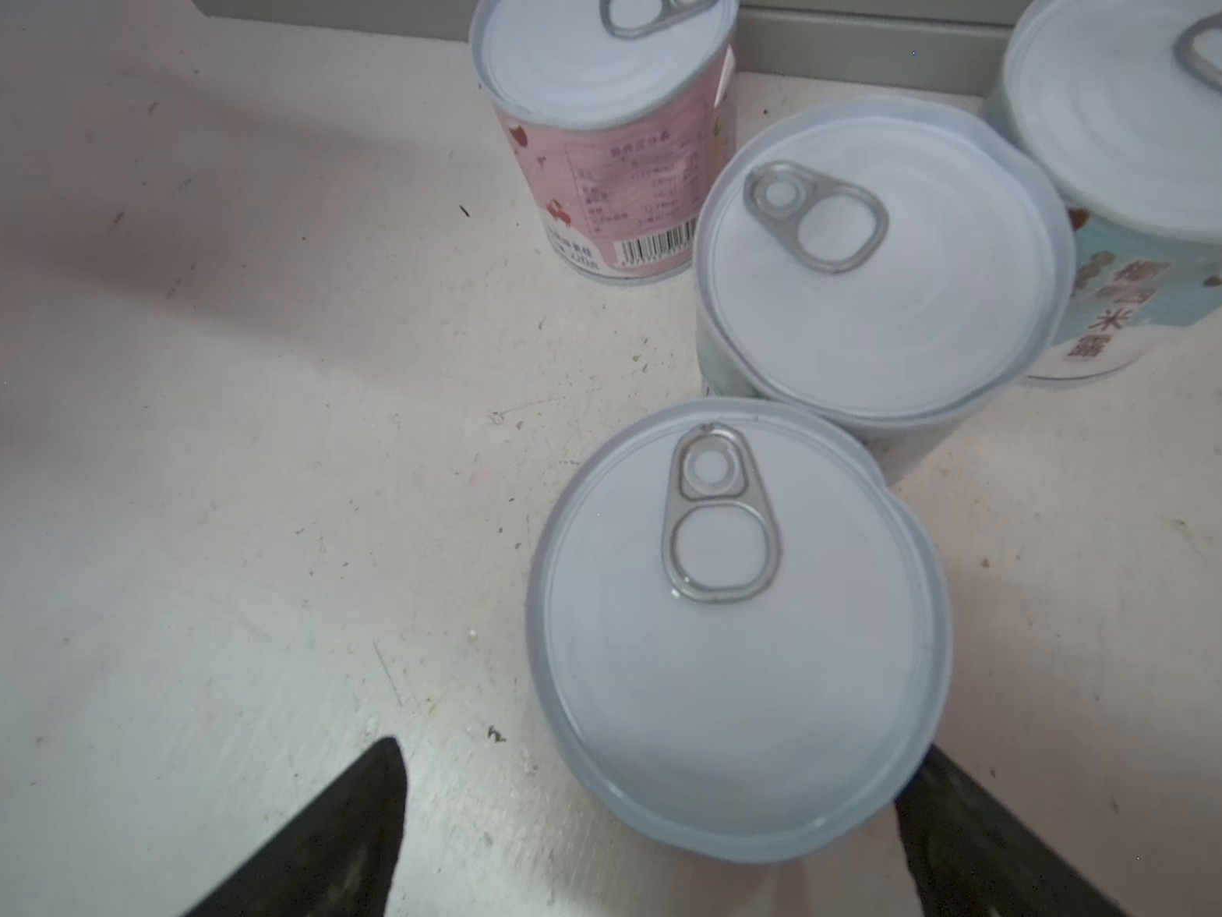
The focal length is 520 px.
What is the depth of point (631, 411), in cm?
17.6
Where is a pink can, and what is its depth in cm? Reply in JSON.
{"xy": [619, 122], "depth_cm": 13.1}
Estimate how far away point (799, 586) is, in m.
0.095
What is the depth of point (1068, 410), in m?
0.152
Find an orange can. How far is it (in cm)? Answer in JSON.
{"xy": [732, 632], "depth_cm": 9.5}
